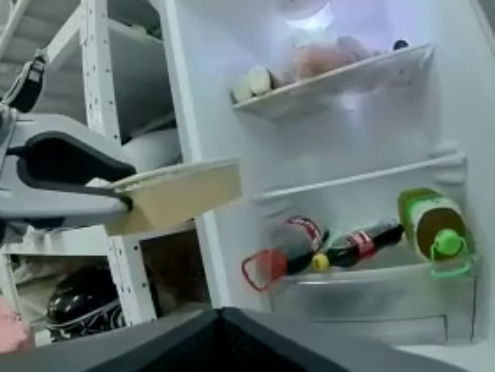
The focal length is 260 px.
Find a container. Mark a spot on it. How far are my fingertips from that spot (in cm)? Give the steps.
Where the fingertips would meet: pixel (211, 306), depth: about 10.7 cm
Container: pixel (184, 194), depth: about 21.6 cm
Ahead = object depth - fingertip depth = 21.6 - 10.7 = 10.9 cm
Right of the fingertips: about -2.9 cm
Down from the fingertips: about -4.2 cm
Straight-line distance = sqrt(ahead^2 + right^2 + down^2) = sqrt(10.9^2 + (-2.9)^2 + (-4.2)^2) = 12.0 cm
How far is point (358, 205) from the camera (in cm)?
68.5
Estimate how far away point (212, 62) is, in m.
0.52
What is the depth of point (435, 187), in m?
0.54
